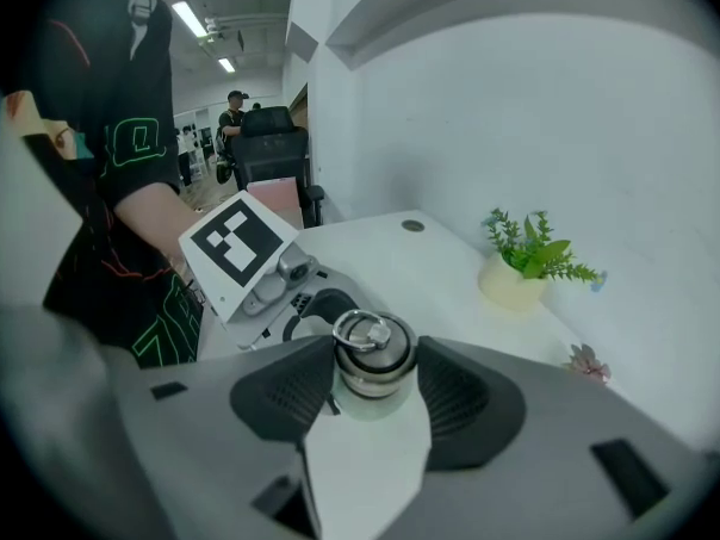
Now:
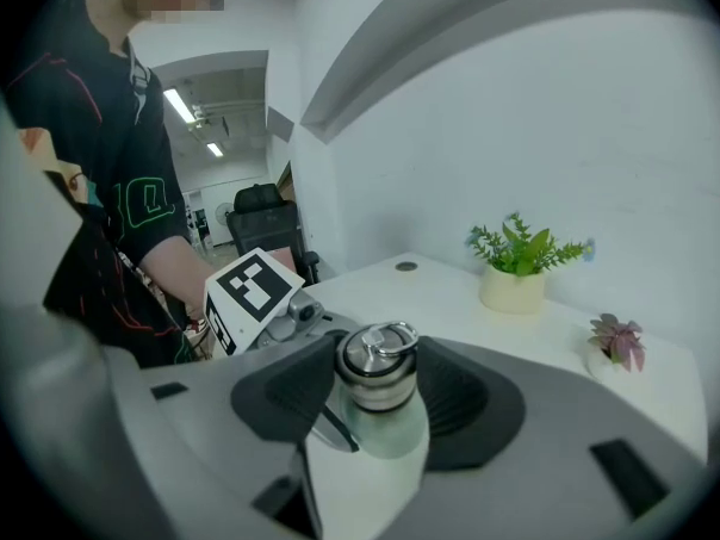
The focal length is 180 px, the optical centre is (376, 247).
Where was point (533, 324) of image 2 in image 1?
[519, 323]
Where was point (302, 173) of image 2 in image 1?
[319, 99]
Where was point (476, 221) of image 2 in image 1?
[498, 203]
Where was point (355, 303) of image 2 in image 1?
[355, 256]
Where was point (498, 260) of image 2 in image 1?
[509, 251]
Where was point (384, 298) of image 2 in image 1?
[385, 256]
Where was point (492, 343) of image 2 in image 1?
[478, 331]
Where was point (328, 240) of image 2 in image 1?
[337, 175]
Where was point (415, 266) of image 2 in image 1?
[422, 227]
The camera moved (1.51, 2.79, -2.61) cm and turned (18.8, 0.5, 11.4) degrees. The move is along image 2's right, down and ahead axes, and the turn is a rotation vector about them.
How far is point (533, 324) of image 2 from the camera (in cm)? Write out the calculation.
Match in image 1: (519, 323)
Lens distortion: too large to triangulate
Estimated depth ≈ 24.0 cm
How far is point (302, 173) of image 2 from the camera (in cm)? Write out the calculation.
Match in image 1: (319, 99)
Lens distortion: too large to triangulate
Estimated depth ≈ 101.7 cm
